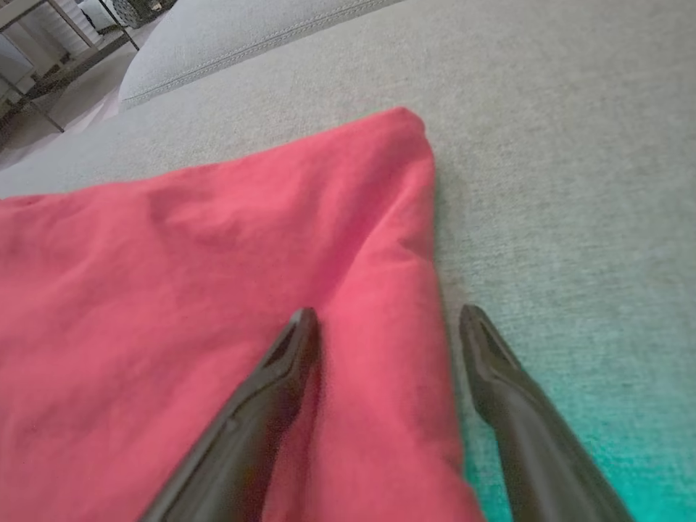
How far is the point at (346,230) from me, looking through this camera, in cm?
About 11.1 cm.
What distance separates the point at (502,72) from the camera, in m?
It's roughly 0.154 m from the lens.
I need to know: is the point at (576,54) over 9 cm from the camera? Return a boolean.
true
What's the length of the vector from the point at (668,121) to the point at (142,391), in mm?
Roughly 175 mm in a straight line.
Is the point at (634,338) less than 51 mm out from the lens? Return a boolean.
false
